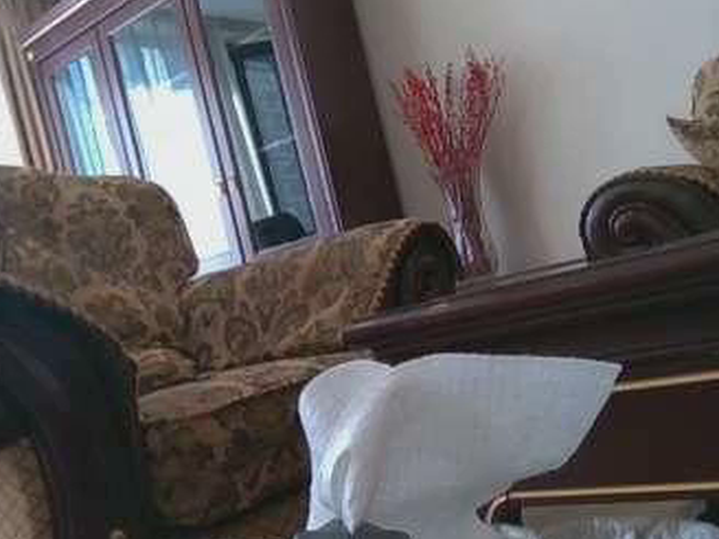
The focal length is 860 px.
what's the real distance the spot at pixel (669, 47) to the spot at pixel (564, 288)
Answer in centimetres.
225.5 centimetres

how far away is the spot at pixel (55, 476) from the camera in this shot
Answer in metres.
1.015 metres

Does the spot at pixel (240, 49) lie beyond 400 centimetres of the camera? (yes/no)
No

